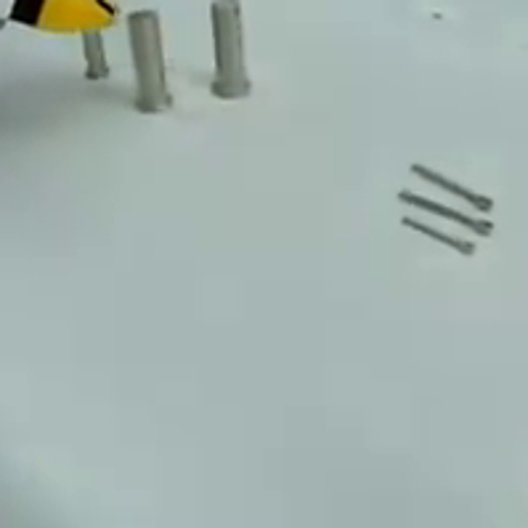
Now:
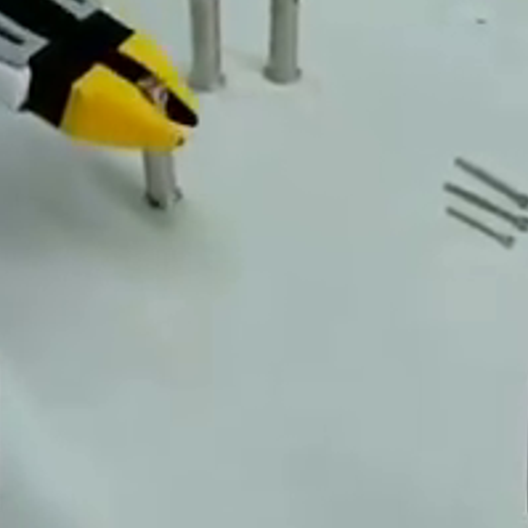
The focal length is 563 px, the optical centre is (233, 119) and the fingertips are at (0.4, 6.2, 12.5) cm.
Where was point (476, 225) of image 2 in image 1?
[434, 234]
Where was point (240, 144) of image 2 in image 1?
[193, 160]
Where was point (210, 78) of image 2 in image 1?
[156, 98]
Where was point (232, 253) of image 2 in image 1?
[192, 267]
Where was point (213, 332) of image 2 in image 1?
[173, 353]
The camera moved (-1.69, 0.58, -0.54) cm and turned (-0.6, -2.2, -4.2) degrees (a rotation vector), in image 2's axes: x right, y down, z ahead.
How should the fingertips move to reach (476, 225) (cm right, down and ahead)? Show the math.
Same point in image 1: (434, 234)
Lens distortion: too large to triangulate
Depth ≈ 25.8 cm
Right of the camera ≈ 12.1 cm
Down from the camera ≈ 5.3 cm
From the fingertips = (right, down, depth) - fingertips = (12.1, 5.3, 25.8) - (0.4, 6.2, 12.5) = (11.7, -0.9, 13.3) cm
Would closing now pinch that exact spot? no
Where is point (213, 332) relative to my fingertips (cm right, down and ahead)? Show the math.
Same point in image 1: (173, 353)
Lens distortion: too large to triangulate
Depth ≈ 21.2 cm
Right of the camera ≈ -0.8 cm
Down from the camera ≈ 8.5 cm
From the fingertips = (right, down, depth) - fingertips = (-0.8, 8.5, 21.2) - (0.4, 6.2, 12.5) = (-1.2, 2.3, 8.7) cm
Would closing now pinch that exact spot? no
